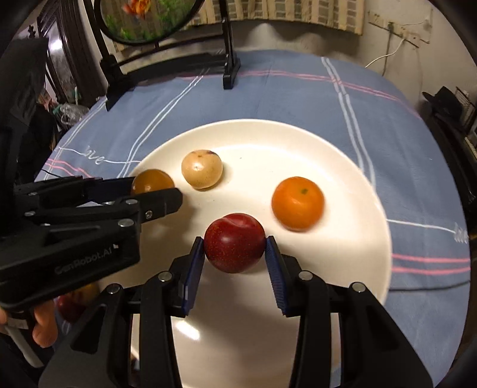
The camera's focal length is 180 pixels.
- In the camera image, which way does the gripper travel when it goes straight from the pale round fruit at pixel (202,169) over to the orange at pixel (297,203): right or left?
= right
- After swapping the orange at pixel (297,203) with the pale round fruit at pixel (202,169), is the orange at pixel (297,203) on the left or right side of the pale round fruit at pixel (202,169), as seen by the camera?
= left
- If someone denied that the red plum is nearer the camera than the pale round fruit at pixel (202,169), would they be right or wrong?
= wrong
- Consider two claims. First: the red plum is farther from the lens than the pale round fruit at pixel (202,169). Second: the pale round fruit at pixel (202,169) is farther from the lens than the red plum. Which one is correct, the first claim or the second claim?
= the second claim
